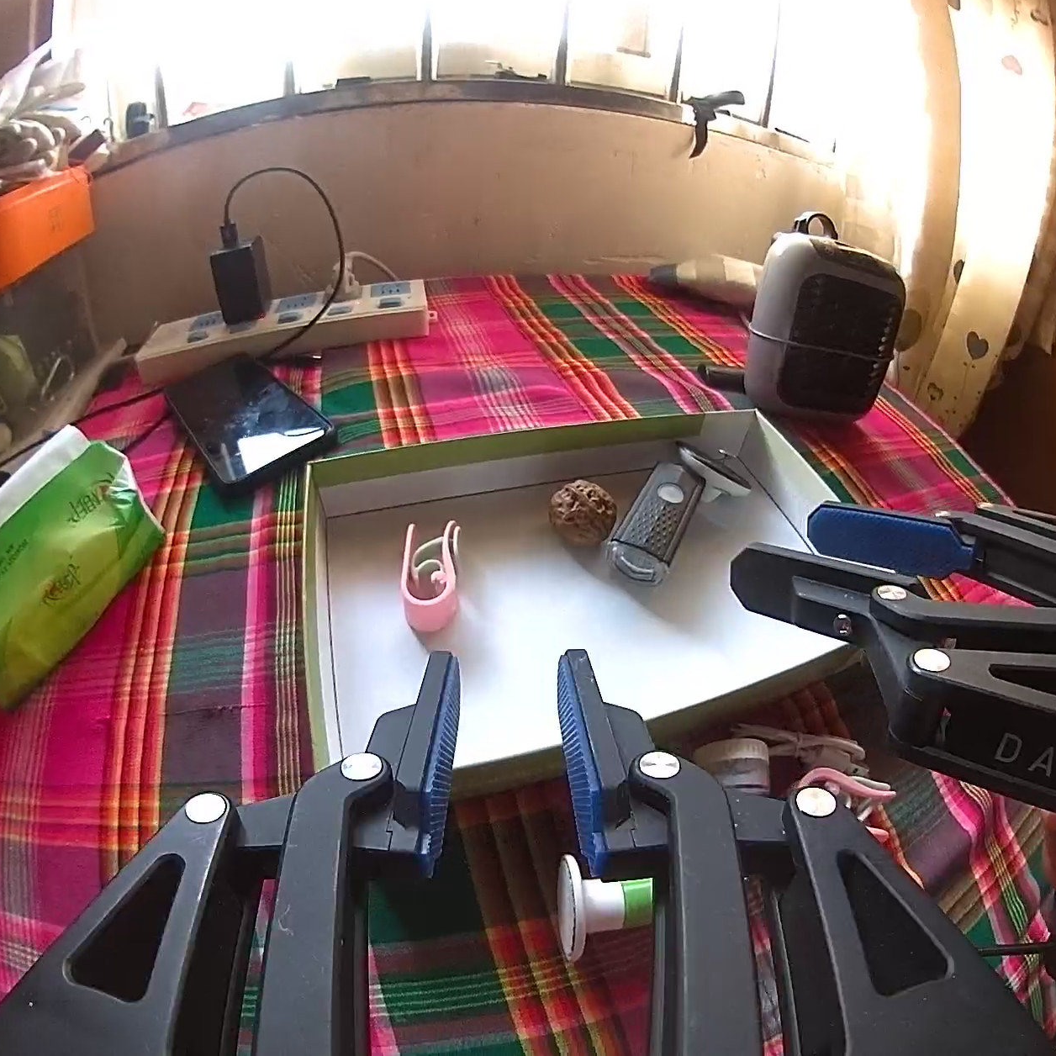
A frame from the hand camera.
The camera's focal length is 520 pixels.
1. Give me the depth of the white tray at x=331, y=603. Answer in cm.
The white tray at x=331, y=603 sits about 20.9 cm away.
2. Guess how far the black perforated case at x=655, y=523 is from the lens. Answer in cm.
Estimated at 21.7 cm.
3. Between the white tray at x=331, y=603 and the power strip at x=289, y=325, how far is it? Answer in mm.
It's about 260 mm.
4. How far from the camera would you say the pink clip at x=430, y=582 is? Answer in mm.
Roughly 208 mm from the viewpoint.
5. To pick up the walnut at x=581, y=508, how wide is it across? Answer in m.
About 0.031 m across.
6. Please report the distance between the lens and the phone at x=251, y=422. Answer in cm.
Around 28.7 cm.
